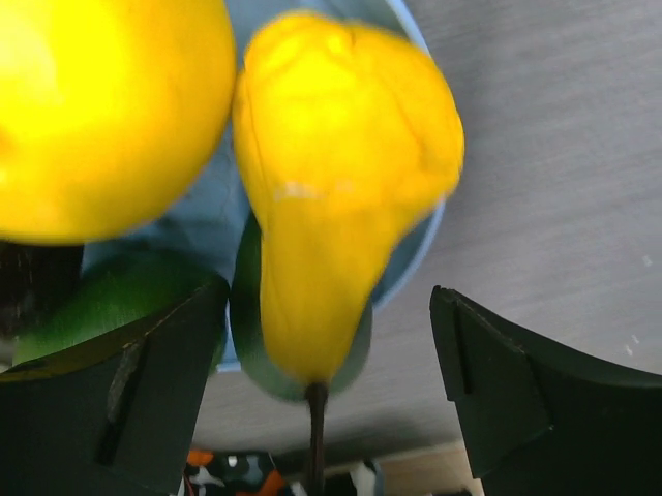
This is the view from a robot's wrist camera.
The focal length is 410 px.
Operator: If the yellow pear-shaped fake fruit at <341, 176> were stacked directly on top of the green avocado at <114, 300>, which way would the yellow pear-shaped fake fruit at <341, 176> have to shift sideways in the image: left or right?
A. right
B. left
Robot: B. left
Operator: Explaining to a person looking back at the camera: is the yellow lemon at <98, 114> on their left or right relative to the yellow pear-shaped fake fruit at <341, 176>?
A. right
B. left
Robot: A. right
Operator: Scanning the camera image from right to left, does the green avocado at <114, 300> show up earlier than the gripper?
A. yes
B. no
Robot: B. no
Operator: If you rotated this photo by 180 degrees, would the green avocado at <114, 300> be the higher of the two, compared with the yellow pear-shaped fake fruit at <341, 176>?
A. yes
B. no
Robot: A. yes
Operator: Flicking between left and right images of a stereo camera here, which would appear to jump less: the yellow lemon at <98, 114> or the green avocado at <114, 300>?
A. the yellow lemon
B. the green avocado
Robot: B. the green avocado
